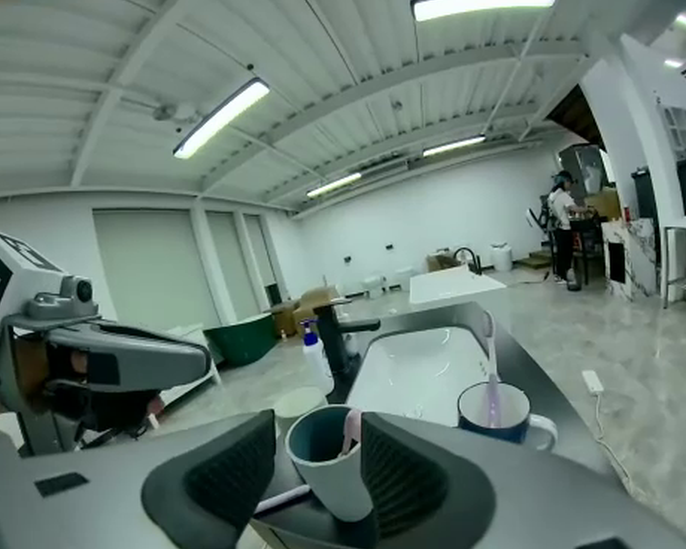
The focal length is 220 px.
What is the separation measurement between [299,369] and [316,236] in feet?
13.500

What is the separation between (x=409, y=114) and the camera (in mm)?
3239

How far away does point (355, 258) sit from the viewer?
19.098ft

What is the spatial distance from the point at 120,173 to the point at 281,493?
361.3 cm

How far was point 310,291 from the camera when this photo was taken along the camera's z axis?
4050 mm

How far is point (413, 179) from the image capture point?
5.184 metres

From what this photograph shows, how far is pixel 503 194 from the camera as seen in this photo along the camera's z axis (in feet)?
14.713

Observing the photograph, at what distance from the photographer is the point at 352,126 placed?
325.0cm

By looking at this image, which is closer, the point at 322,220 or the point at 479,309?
the point at 479,309

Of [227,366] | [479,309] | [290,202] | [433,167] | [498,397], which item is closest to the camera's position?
[498,397]

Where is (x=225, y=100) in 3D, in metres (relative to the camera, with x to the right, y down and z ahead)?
(-0.953, -1.552, 1.583)

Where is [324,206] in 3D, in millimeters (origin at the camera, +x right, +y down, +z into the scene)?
(-448, -1725, 5654)

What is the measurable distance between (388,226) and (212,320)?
4.373m

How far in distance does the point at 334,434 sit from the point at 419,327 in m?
0.595

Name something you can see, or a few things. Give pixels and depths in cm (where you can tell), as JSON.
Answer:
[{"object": "blue cup", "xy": [497, 412], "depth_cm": 19.1}, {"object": "toothbrush", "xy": [351, 433]}]

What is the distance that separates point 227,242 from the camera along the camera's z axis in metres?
3.979

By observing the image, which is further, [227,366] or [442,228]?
[442,228]

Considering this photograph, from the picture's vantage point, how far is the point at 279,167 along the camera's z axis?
3849mm
